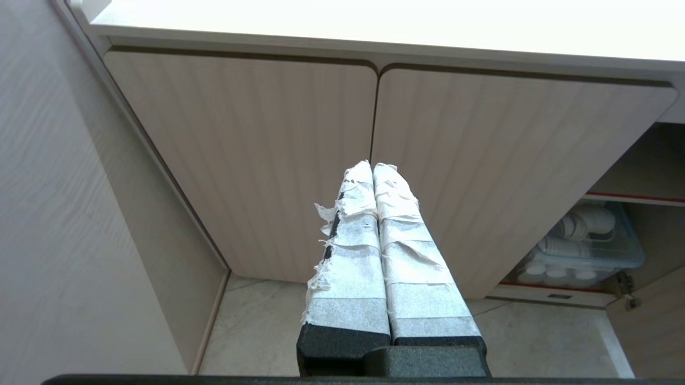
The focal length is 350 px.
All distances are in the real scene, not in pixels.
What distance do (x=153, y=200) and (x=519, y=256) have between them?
87.3cm

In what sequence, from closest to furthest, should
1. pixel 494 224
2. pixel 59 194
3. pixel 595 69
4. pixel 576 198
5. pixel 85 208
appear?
pixel 595 69
pixel 59 194
pixel 85 208
pixel 576 198
pixel 494 224

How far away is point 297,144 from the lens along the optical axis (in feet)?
2.033

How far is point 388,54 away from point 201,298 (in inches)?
35.38

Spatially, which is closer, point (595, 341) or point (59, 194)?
point (59, 194)

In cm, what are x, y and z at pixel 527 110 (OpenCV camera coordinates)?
(27.0, -12.5, 51.2)

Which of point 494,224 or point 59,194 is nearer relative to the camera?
point 59,194

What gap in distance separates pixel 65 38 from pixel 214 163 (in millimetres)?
287

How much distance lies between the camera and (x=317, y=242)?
926mm

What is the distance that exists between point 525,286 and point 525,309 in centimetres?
12.2

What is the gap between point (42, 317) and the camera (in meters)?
0.517

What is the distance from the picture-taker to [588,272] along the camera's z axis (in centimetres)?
104.0

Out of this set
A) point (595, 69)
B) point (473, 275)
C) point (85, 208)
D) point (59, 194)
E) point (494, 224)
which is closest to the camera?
point (595, 69)

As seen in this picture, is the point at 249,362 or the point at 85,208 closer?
the point at 85,208

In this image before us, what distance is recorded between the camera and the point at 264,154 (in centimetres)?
65.1

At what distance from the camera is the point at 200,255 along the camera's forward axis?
101.1 cm

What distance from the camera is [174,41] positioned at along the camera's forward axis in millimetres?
486

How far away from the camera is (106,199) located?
0.620 meters

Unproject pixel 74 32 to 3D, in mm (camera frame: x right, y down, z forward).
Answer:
(-392, -240, 510)

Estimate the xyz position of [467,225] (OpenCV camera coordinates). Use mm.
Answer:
(280, 66, 785)

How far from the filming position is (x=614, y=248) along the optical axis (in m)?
0.995

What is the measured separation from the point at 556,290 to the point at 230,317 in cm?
104.6

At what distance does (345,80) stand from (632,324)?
112.5 cm
